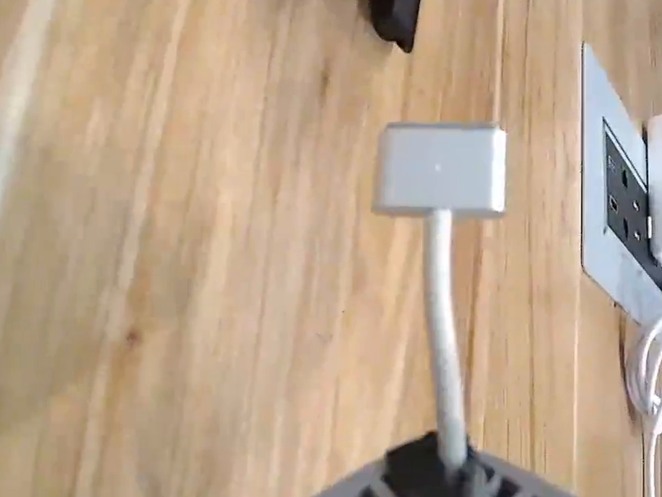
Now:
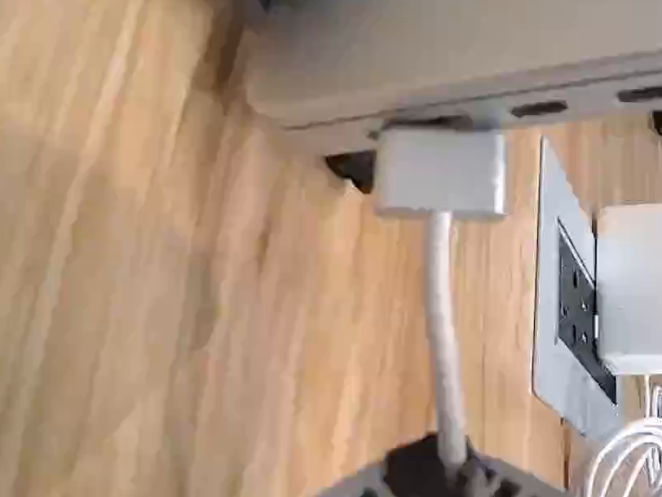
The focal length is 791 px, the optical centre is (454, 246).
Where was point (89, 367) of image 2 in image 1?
[195, 146]
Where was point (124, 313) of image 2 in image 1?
[218, 113]
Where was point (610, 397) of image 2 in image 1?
out of view
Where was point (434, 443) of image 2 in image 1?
on the gripper
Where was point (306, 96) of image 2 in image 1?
out of view
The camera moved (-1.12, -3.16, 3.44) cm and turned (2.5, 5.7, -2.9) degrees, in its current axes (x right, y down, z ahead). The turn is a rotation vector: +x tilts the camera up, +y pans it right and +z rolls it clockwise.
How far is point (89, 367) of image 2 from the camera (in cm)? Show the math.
Same point in image 1: (195, 146)
Lens distortion: too large to triangulate
Depth by eye ~ 10.5 cm
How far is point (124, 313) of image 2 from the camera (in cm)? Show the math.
Same point in image 1: (218, 113)
Lens distortion: too large to triangulate
Depth by eye ~ 11.3 cm
